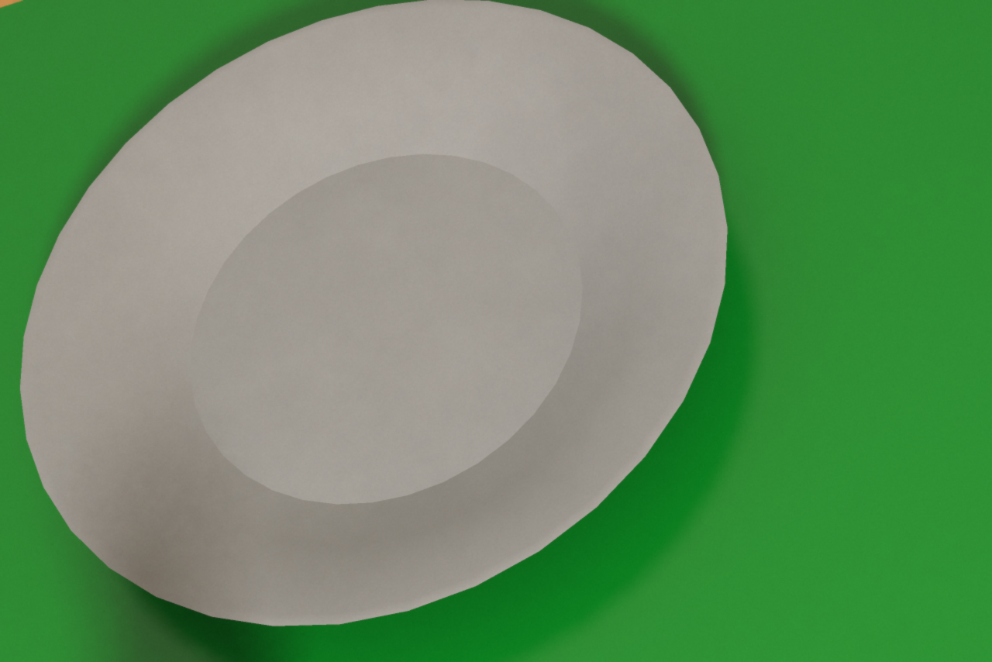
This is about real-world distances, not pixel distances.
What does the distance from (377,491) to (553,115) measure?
12.4 centimetres

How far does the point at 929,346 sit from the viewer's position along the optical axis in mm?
536

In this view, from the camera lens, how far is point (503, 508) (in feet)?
1.739

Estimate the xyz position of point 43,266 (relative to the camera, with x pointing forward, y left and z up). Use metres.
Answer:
(0.639, 0.140, 0.020)

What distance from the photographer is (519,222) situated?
0.590m

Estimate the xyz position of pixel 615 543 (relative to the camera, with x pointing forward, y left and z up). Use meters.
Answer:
(0.531, -0.031, -0.054)

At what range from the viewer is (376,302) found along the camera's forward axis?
58.9 centimetres

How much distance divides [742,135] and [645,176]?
0.119 feet

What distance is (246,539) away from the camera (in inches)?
21.62

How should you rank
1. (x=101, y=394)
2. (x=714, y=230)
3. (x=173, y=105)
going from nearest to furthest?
1. (x=714, y=230)
2. (x=101, y=394)
3. (x=173, y=105)

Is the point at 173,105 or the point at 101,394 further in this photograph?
the point at 173,105

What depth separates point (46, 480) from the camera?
0.564m

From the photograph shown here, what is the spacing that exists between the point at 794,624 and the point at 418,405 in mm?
123

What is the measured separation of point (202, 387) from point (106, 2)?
0.562 ft

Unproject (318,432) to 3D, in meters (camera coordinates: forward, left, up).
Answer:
(0.571, 0.049, -0.028)

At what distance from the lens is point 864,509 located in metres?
0.516

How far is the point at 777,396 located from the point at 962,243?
0.214ft

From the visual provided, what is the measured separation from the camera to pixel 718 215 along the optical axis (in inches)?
21.63

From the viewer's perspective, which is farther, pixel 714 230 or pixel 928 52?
pixel 928 52

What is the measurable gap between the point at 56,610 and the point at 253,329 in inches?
3.81

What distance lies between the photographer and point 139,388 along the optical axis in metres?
0.590

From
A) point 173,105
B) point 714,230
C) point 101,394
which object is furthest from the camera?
point 173,105
